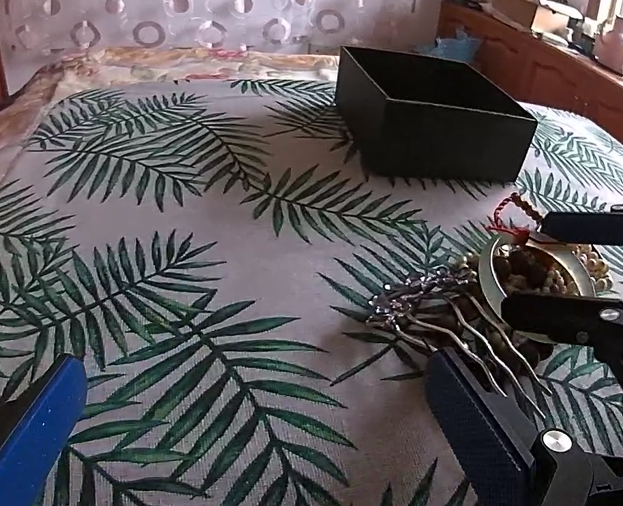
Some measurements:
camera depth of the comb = 18.9 cm
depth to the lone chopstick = lone chopstick not found
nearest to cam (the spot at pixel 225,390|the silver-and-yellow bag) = not in this picture
